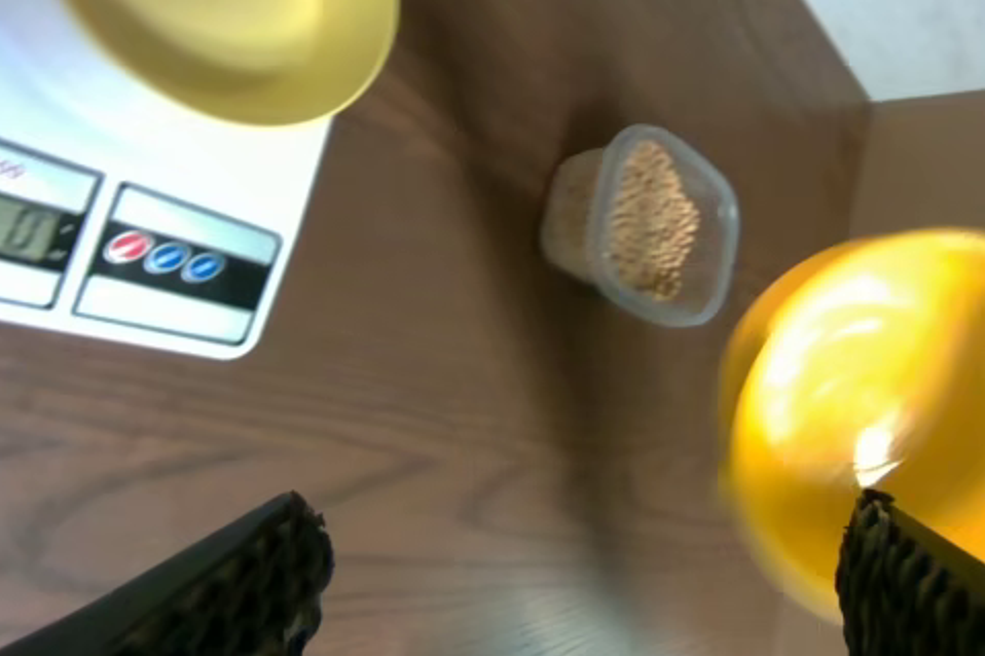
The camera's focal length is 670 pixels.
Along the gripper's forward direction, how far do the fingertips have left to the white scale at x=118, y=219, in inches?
7
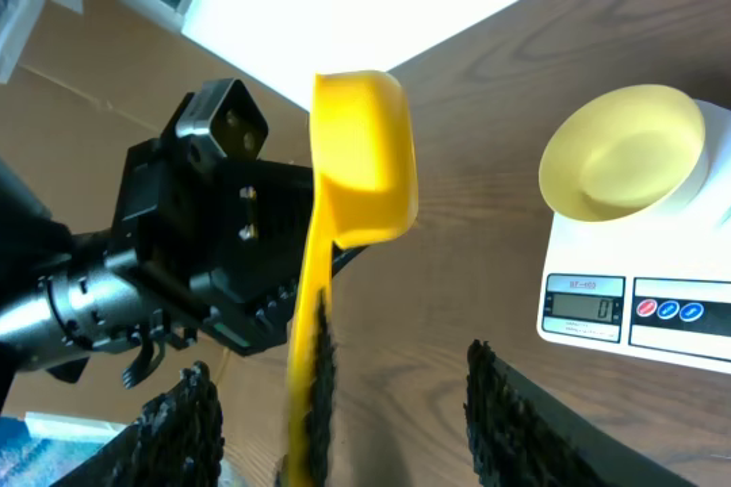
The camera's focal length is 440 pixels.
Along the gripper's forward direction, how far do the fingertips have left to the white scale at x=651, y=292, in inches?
9
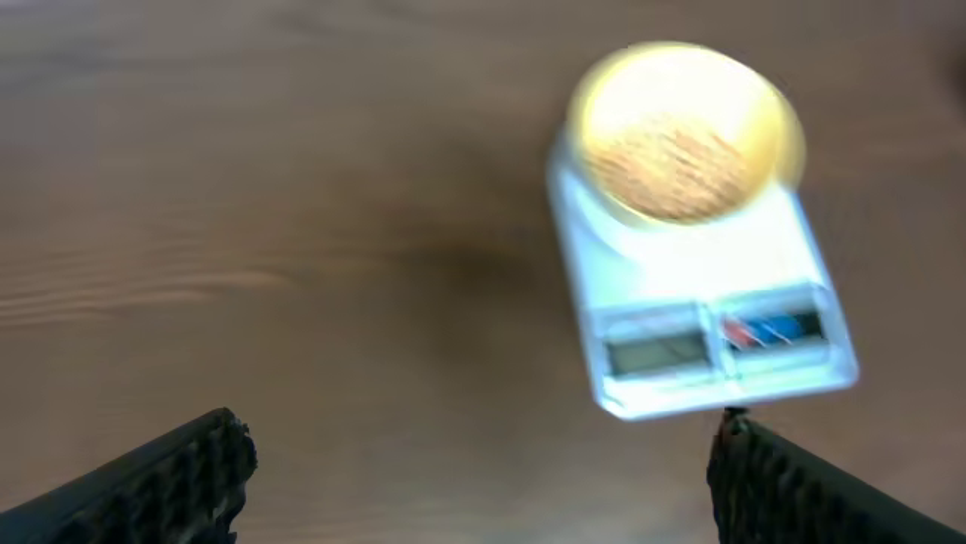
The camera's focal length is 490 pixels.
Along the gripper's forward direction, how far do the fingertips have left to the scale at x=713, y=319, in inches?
7
